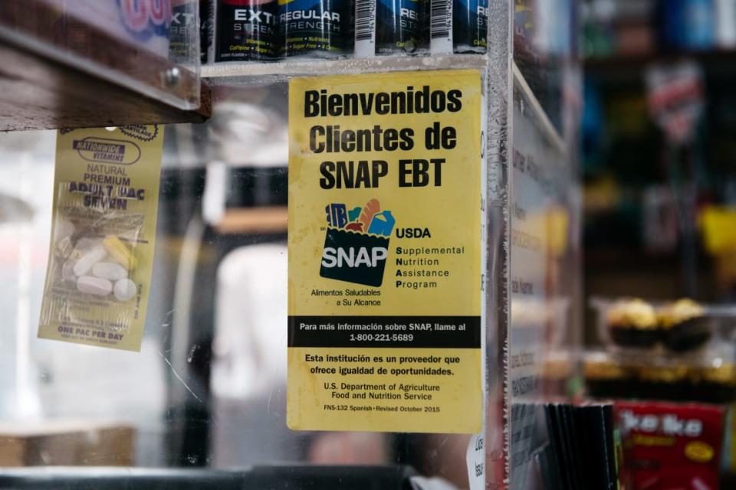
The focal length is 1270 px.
Question: Ignore everything else; how wide is the vitamin packet? Tell me briefly.
Answer: Somewhere near 0.054 m.

Question: How far back from the lens is the vitamin packet? Tell me briefly.
Answer: 0.672 m.

